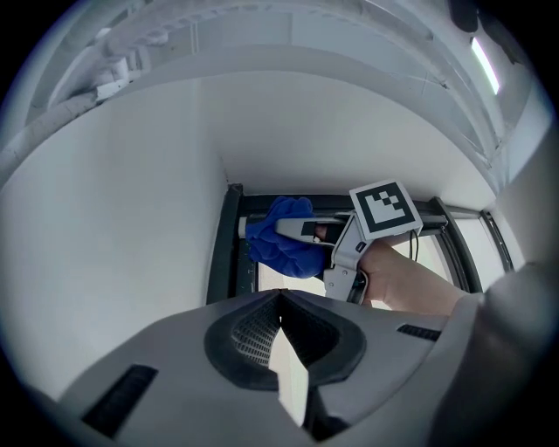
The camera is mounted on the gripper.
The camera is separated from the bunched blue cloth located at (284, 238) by 20 cm.
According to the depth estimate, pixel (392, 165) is 30 cm from the camera.
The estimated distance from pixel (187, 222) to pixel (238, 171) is 20 cm.
